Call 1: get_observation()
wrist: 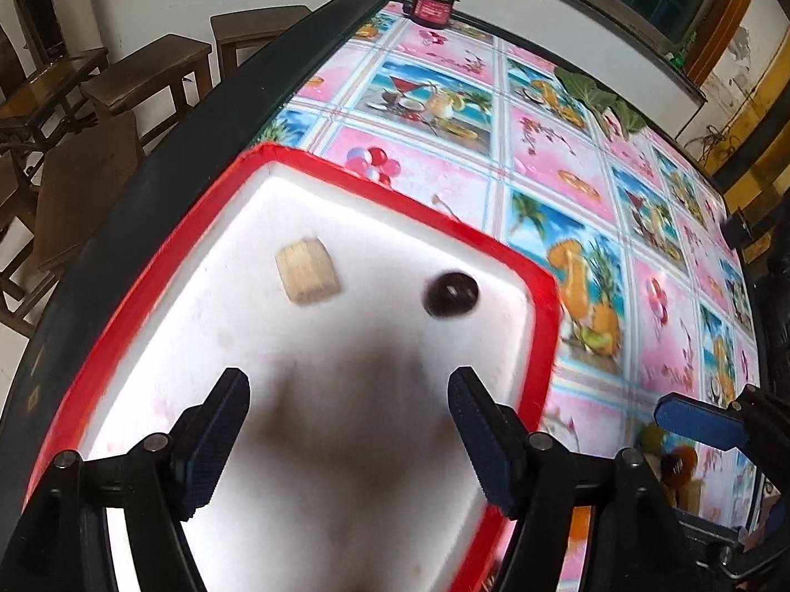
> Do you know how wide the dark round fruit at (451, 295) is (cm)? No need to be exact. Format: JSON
{"value_cm": 3}
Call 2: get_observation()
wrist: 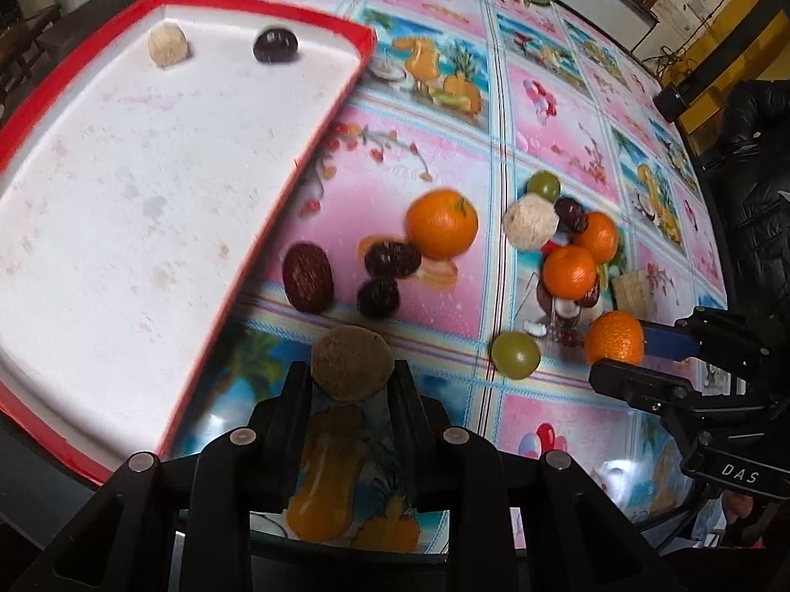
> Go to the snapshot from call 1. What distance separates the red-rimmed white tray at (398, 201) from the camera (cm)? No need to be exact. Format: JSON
{"value_cm": 19}
